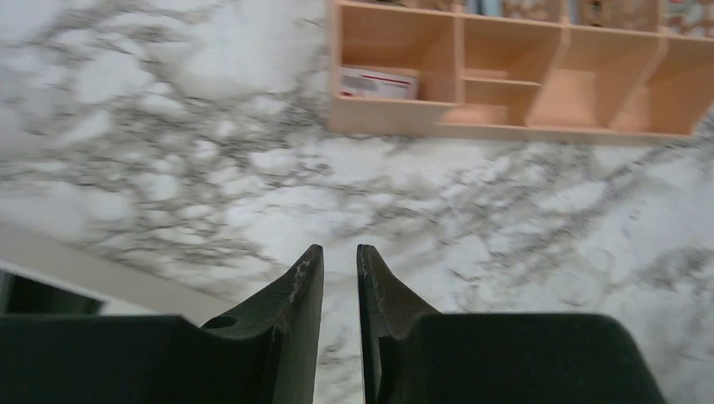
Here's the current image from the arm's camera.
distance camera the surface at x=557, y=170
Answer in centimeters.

34.6 cm

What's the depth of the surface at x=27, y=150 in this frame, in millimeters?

278 mm

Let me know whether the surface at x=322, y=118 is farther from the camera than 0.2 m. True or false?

true

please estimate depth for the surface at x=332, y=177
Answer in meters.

0.313 m

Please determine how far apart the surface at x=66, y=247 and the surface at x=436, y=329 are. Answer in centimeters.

33.6 cm

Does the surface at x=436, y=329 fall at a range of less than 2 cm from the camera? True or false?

false

